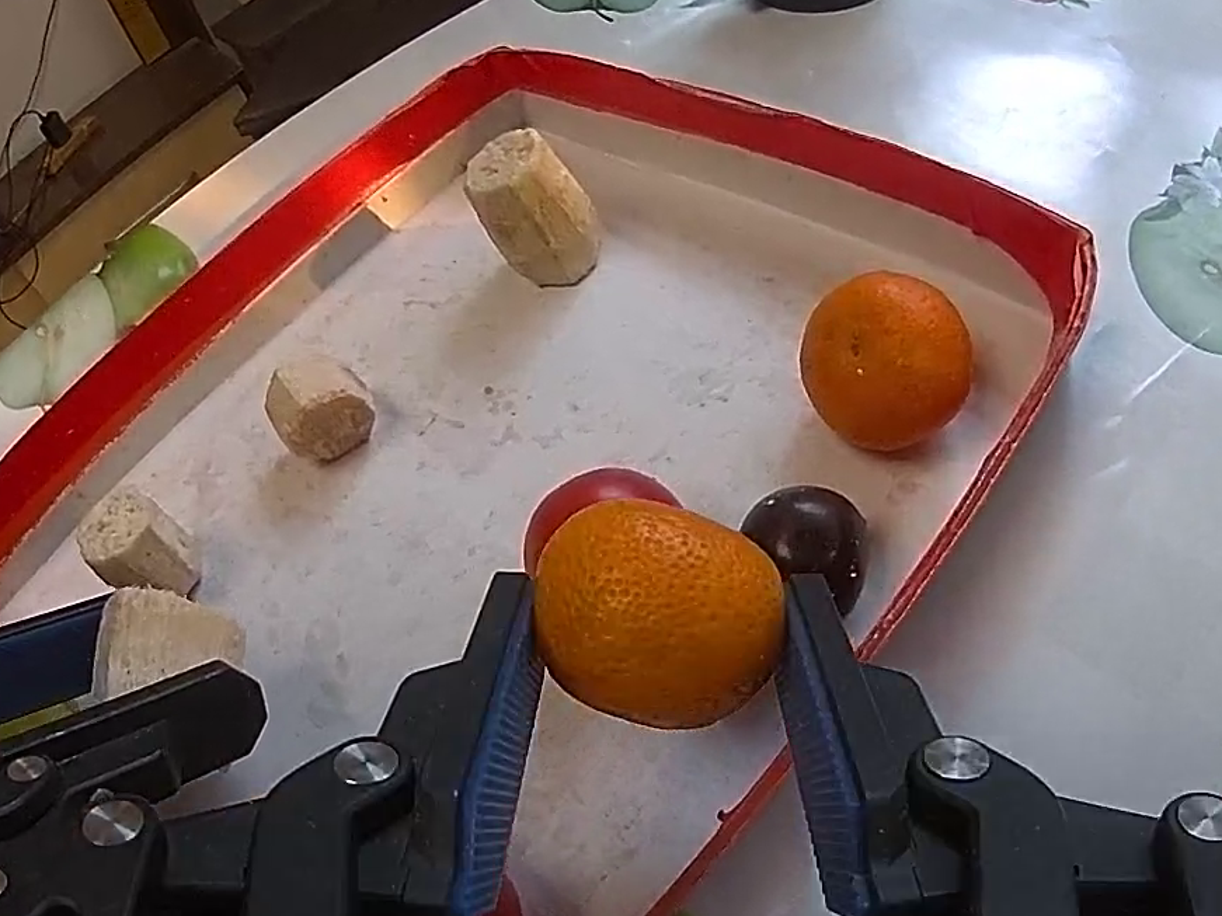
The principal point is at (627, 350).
In cm, what is the displacement from the camera's optical center to the chunk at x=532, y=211? Use the axes x forward, y right, z down.
21.1, -3.0, -4.1
